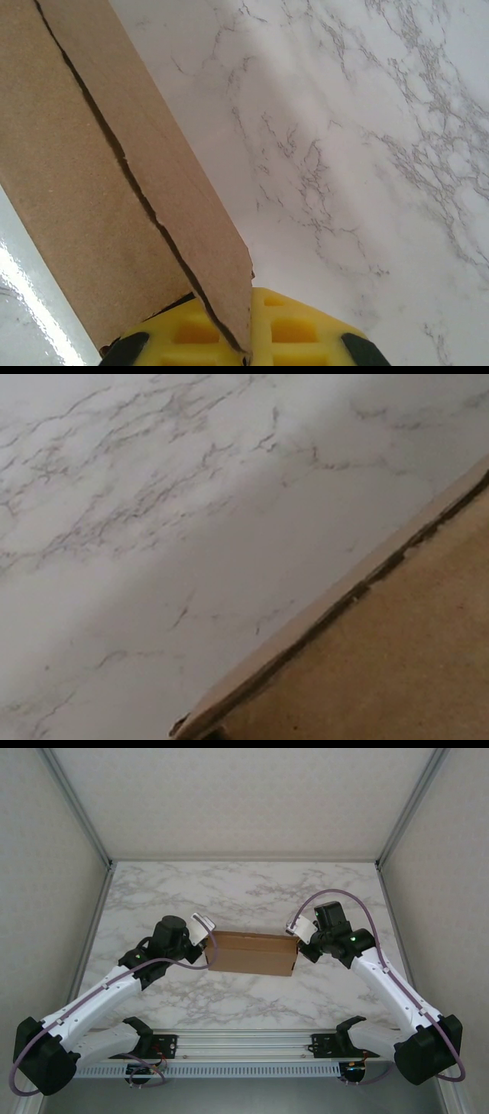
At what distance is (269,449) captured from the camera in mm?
333

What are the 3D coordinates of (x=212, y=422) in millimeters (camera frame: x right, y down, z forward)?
(-19, -77, 348)

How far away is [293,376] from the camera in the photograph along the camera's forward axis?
1.149ft

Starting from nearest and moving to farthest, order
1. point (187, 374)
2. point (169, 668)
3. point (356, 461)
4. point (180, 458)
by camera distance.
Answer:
point (169, 668) → point (356, 461) → point (180, 458) → point (187, 374)

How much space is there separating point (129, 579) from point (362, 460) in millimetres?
136

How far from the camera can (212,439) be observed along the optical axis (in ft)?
1.13

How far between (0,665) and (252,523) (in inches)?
6.09

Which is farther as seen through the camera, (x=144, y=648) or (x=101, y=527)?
(x=101, y=527)

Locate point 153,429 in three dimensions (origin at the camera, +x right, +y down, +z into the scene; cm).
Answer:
(-5.4, -7.5, 35.5)

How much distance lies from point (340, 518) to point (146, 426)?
5.18 inches

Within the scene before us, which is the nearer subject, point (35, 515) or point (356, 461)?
point (356, 461)

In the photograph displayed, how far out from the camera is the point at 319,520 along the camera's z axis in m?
0.31

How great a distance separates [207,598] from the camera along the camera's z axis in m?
0.30

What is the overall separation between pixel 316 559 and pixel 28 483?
0.601ft

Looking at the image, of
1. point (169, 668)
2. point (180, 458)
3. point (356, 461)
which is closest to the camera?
point (169, 668)

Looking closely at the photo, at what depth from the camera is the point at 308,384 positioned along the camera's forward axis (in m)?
0.34

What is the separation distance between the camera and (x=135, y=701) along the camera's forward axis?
0.939ft

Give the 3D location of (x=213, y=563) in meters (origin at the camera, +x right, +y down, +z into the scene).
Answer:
(-0.016, 0.003, 0.310)

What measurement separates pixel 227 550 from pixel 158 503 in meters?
0.05

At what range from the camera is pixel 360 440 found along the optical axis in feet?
1.06

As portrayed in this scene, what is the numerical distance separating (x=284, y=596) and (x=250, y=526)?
44 millimetres

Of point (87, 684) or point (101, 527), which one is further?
point (101, 527)

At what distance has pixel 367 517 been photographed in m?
0.30
